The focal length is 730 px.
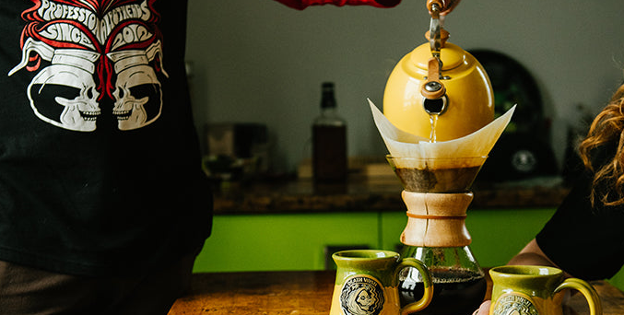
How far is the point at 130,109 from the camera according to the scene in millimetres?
1182

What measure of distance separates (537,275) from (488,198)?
1378 millimetres

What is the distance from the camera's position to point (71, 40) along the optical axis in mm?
1153

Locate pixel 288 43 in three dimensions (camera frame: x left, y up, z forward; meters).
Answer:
(0.09, 0.42, 2.71)

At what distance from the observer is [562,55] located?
8.71 feet

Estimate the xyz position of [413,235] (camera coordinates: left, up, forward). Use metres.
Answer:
(-0.15, -0.11, 1.04)

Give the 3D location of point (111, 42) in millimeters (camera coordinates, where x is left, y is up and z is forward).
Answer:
(313, 180, 1175)

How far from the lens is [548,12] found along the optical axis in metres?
2.65

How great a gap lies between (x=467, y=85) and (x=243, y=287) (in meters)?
0.51

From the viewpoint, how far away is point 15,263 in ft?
3.74

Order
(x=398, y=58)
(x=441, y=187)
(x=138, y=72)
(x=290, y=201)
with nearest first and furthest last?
(x=441, y=187), (x=138, y=72), (x=290, y=201), (x=398, y=58)

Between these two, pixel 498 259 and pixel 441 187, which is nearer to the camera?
pixel 441 187

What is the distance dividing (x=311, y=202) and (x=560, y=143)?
106cm

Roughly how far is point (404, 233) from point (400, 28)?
1.72m

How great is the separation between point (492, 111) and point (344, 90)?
1643 millimetres

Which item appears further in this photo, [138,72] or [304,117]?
[304,117]

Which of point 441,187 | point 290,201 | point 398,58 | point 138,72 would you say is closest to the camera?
point 441,187

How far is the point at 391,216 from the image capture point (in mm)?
2182

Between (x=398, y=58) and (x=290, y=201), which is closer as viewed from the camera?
(x=290, y=201)

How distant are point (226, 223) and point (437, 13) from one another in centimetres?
129

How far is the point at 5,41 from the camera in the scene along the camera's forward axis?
3.76 feet

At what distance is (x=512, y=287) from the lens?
0.81 metres

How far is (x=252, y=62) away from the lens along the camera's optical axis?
2.71 meters
